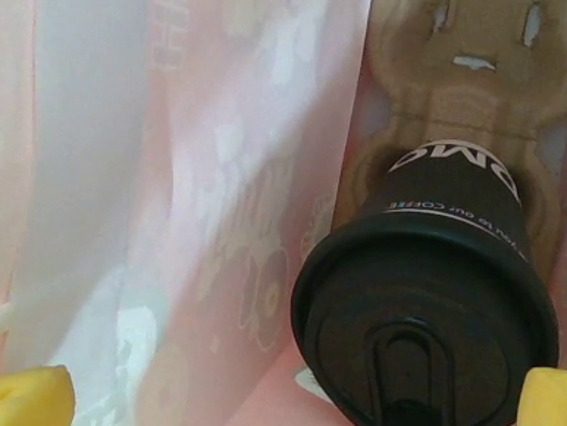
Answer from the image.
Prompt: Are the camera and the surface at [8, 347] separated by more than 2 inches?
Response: Yep.

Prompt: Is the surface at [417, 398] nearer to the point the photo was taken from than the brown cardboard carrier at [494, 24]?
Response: Yep.

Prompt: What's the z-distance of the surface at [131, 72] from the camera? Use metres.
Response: 0.110 metres.

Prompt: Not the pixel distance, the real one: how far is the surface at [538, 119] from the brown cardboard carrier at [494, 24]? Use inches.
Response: 2.3 inches.

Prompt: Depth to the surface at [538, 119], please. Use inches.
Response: 10.2 inches.

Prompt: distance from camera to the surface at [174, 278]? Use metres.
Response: 0.147 metres.

